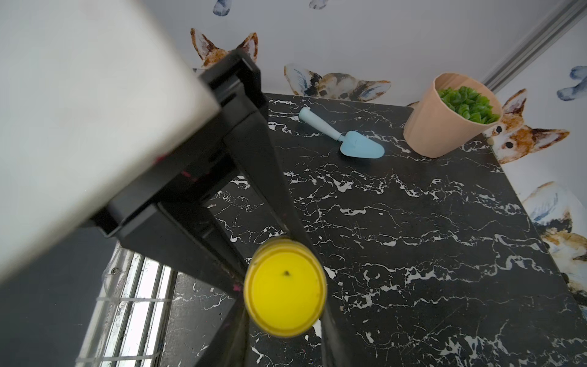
Query: Across, is the lid bigger than 60 mm? (yes/no)
Result: no
Query: Kindly provide the distance between the lid at [286, 286] and the blue trowel at [349, 140]. Use mm.
Result: roughly 414 mm
Query: closer one? the plant pot / the lid
Result: the lid
